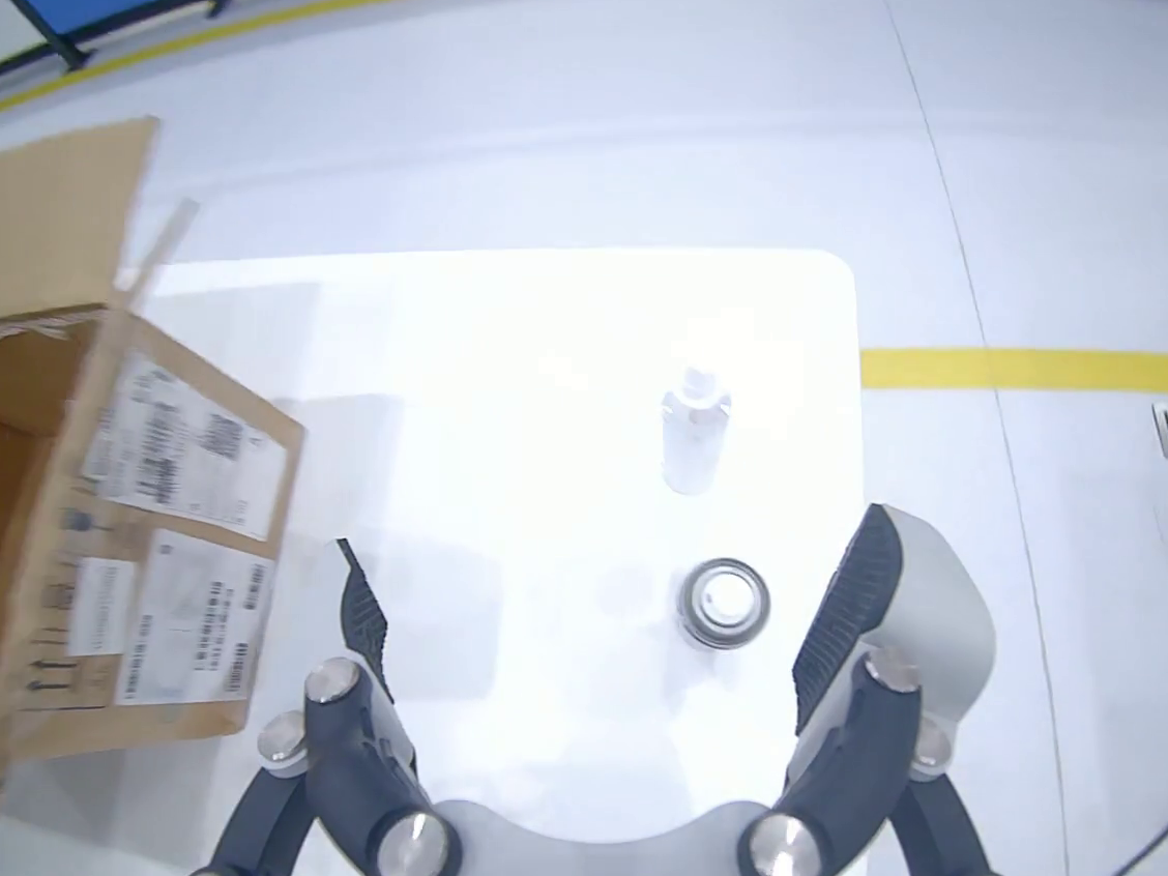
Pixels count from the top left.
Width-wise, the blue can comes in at 1.7 inches.
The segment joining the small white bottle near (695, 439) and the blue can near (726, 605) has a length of 3.8 inches.
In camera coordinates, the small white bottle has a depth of 11.2 inches.
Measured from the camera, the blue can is 9.0 inches away.
